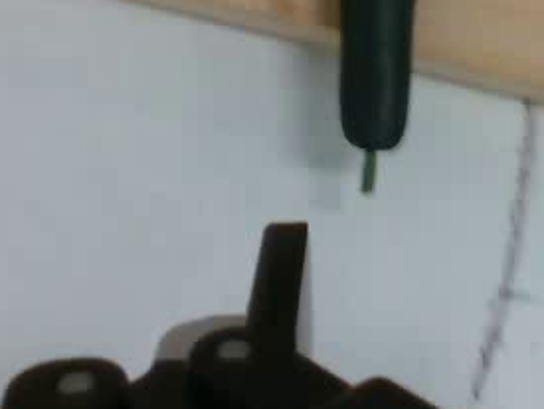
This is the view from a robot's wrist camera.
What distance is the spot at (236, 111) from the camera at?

Its depth is about 343mm.

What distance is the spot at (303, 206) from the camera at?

Its depth is about 336mm.

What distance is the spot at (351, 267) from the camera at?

Its depth is about 333mm.

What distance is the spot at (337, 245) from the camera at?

Its depth is about 334mm.

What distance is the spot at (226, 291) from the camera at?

Its depth is about 332mm.

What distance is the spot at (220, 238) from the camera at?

Its depth is about 335mm.

